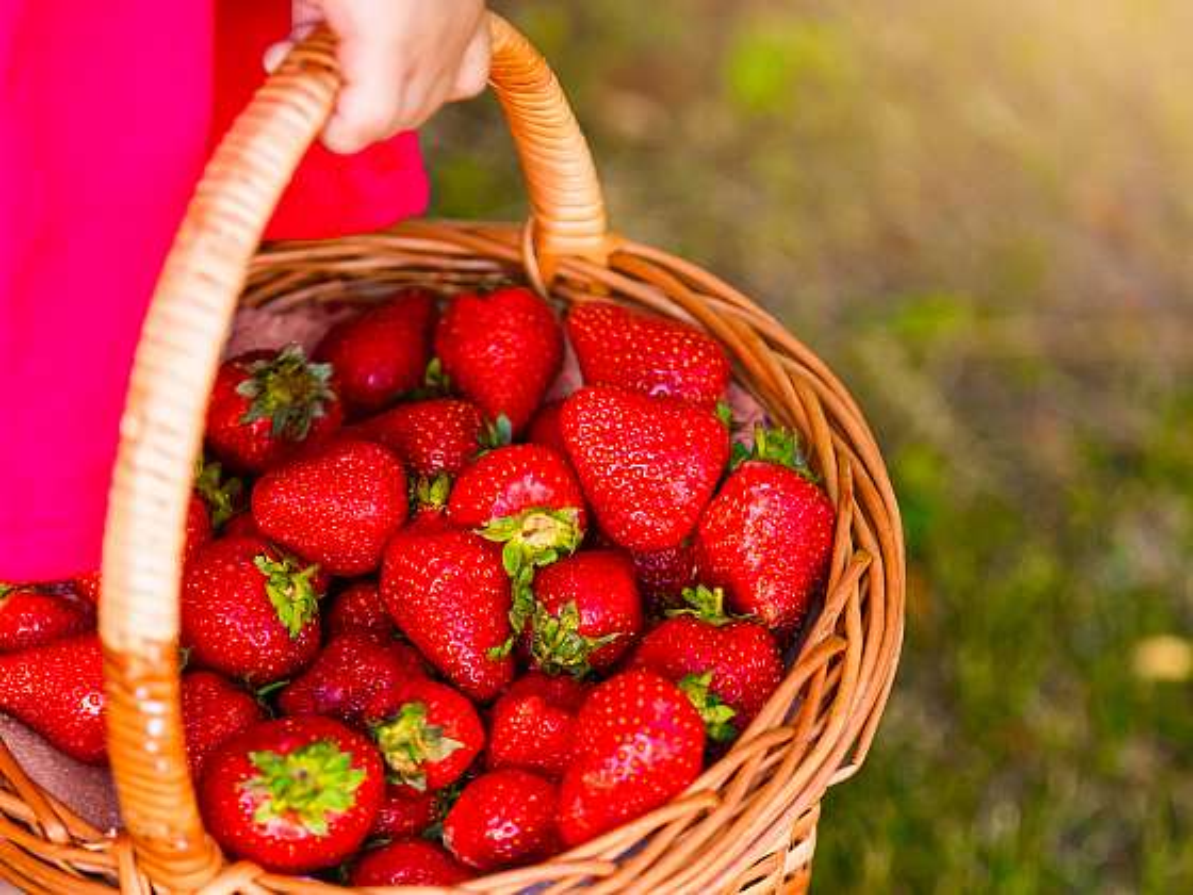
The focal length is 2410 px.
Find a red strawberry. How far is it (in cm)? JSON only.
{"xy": [767, 535], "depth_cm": 60.0}
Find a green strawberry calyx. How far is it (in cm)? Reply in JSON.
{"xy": [531, 555], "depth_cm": 60.8}
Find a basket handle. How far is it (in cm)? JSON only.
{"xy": [190, 380], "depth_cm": 48.1}
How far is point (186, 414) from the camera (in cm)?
48.1
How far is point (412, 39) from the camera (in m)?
0.521
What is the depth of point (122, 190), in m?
0.561
